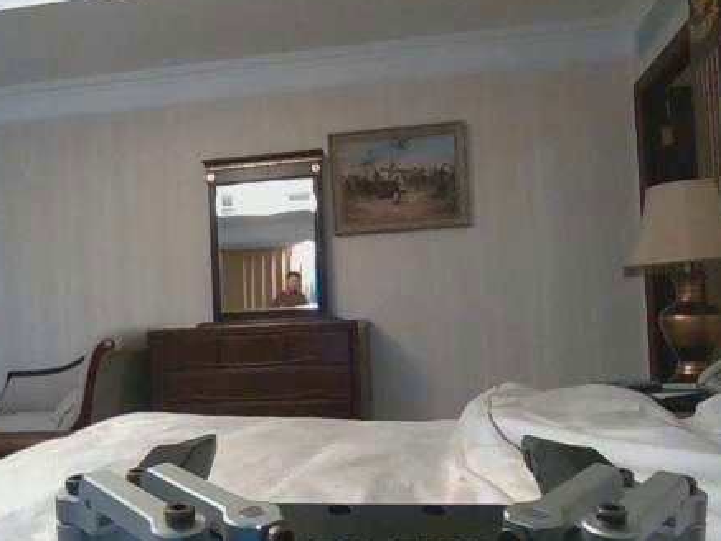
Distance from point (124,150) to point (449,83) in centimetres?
203 centimetres
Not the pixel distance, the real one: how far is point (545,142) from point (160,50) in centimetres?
225 centimetres
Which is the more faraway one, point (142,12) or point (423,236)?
point (423,236)
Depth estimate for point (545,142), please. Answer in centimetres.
371 centimetres
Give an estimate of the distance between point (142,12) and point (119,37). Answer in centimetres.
33 centimetres
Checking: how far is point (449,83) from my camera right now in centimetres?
380 centimetres
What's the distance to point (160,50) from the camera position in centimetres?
372 centimetres
